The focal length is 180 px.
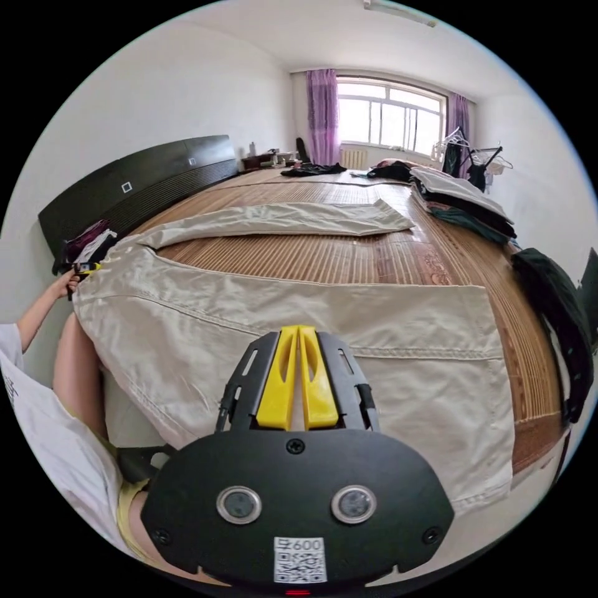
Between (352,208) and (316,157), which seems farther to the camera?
(316,157)

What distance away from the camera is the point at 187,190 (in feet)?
4.92

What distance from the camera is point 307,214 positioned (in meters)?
0.57

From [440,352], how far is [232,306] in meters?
0.33

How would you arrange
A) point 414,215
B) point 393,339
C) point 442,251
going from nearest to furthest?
point 393,339, point 442,251, point 414,215

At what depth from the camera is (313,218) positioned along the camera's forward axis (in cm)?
54.3

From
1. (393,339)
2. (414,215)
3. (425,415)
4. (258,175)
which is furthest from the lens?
(258,175)

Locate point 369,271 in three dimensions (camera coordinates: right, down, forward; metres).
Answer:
(0.145, -0.072, 0.335)

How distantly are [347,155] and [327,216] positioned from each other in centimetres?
485.9

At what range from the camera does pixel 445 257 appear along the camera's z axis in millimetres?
313

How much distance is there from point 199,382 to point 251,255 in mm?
317

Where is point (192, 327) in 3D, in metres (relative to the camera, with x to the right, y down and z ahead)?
(-0.180, 0.035, 0.270)

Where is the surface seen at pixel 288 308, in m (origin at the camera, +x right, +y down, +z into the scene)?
(-0.014, 0.002, 0.285)

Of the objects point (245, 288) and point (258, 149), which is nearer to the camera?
point (245, 288)

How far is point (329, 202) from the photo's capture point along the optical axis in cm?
66.0

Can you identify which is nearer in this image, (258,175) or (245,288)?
(245,288)

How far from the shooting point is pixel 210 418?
17.2 centimetres

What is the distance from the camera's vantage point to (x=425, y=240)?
14.65 inches

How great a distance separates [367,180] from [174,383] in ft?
4.83

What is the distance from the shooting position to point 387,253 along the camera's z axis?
14.15 inches

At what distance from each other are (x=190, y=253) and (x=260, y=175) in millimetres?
1522

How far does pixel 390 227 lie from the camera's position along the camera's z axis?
450 mm

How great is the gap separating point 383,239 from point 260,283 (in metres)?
0.33
